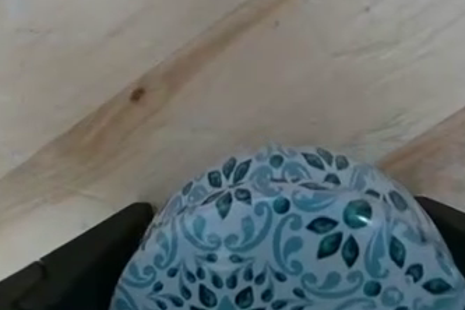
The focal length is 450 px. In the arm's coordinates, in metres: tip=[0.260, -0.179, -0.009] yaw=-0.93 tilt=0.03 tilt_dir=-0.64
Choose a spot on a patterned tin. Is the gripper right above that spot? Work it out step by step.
Patterned tin: at (292, 288)
Where the gripper would land: (274, 216)
Error right in the picture ≈ -0.002 m
Error up in the picture ≈ 0.008 m, after correcting for the viewing angle (in raw pixels, the point is below the landing spot)
Picture right, in the arm's axes = (cos(yaw), sin(yaw)) = (cos(-0.93), sin(-0.93)) = (0.598, -0.802)
Picture up, in the arm's axes = (-sin(yaw), cos(yaw)) = (0.802, 0.598)
Move = error right × picture right + error up × picture up = -0.002 × (0.598, -0.802) + 0.008 × (0.802, 0.598) = (0.005, 0.006) m
New position = tip + move = (0.260, -0.179) + (0.005, 0.006) = (0.265, -0.173) m
Distance to move = √(0.005² + 0.006²) = 0.008 m
Lined up (within 0.02 m)? 0.008 < 0.02, so yes
